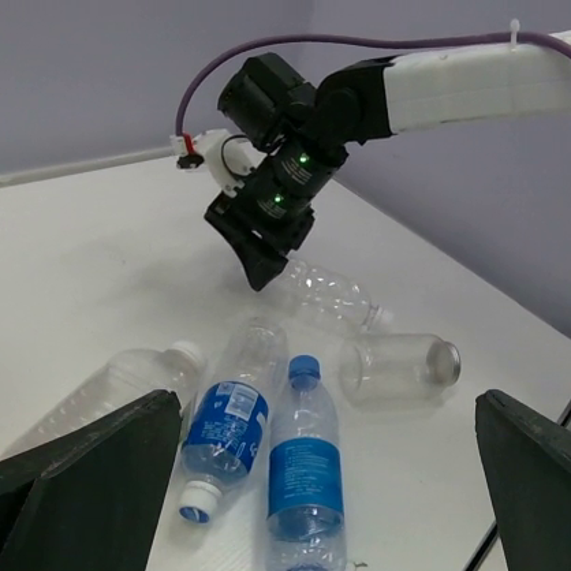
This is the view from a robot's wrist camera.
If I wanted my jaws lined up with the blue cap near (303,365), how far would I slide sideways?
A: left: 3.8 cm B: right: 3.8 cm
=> A
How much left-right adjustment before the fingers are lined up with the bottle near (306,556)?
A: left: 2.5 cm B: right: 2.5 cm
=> A
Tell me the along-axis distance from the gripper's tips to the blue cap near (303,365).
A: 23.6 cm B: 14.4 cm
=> A
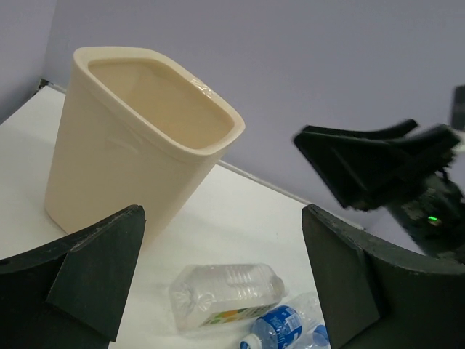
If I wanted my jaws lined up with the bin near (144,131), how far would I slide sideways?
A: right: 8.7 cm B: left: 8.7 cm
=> B
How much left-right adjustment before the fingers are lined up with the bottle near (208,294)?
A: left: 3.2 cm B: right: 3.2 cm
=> A
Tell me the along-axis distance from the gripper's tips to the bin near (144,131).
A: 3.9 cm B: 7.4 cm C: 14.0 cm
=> C
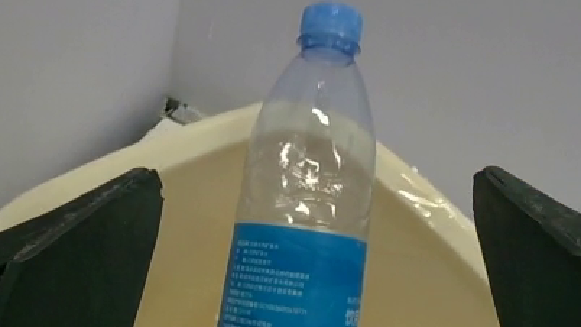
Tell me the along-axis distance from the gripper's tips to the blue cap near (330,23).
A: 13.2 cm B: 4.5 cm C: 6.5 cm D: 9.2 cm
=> A
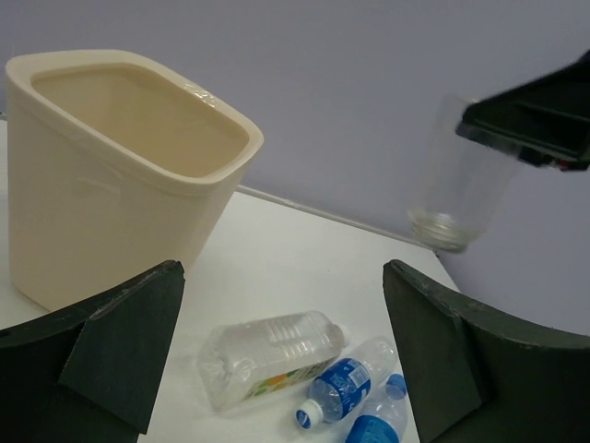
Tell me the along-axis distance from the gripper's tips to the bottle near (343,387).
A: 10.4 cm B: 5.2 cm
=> B
